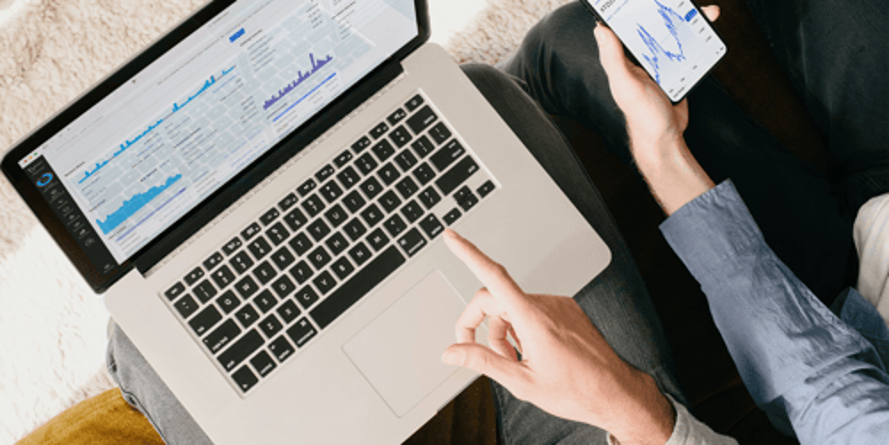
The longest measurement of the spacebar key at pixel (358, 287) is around 4 inches.
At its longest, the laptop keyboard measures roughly 11 inches.
